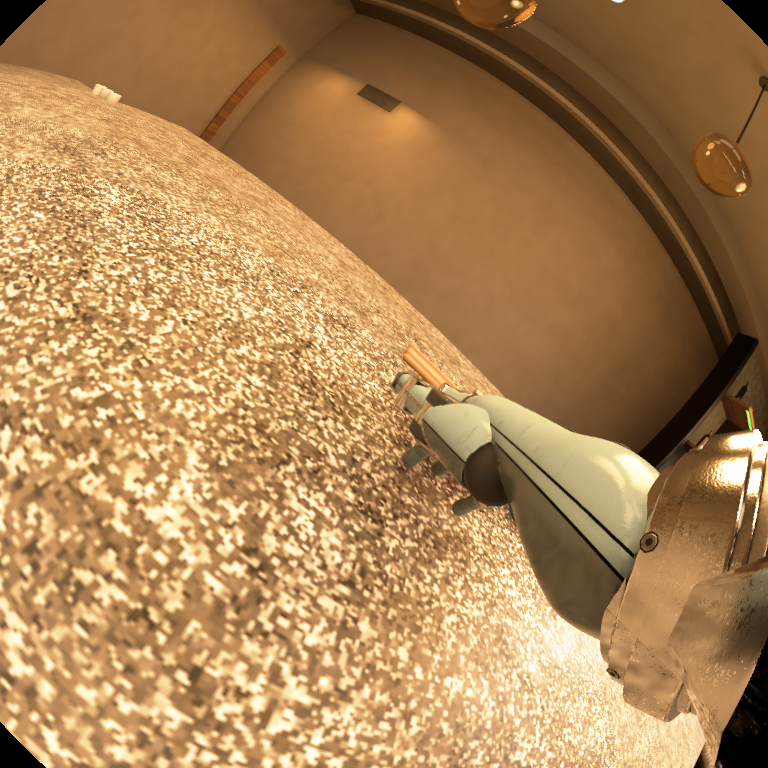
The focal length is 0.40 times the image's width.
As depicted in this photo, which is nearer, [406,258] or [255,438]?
[255,438]

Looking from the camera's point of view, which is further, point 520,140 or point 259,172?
point 259,172

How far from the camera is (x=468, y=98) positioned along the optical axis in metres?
2.614

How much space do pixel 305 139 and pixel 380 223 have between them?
1701 mm

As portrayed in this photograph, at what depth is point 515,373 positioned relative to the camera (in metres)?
3.650

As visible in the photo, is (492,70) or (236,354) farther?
(492,70)

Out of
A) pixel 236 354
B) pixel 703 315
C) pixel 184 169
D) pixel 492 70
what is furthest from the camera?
pixel 703 315

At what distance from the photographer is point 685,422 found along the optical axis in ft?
5.793

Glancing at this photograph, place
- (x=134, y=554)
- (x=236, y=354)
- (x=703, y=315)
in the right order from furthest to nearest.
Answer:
(x=703, y=315)
(x=236, y=354)
(x=134, y=554)

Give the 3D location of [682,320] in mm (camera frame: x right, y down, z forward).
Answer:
(4298, -914, 2884)

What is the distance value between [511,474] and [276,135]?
492.0 cm

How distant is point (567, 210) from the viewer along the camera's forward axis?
9.461 feet

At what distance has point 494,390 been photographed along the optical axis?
1.091m

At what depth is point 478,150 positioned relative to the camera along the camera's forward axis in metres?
2.862

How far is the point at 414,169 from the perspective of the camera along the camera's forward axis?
309.0 cm

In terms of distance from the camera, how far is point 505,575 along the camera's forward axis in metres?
0.234

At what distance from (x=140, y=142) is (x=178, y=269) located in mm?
602

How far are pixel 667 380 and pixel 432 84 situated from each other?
5.259m

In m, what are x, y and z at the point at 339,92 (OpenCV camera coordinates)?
(-0.605, -3.961, 2.826)

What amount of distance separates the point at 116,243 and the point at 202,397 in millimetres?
175

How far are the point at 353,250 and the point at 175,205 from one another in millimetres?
3535

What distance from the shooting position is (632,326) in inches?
122.98

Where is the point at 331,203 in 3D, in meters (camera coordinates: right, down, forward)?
(-0.662, -2.275, 3.392)
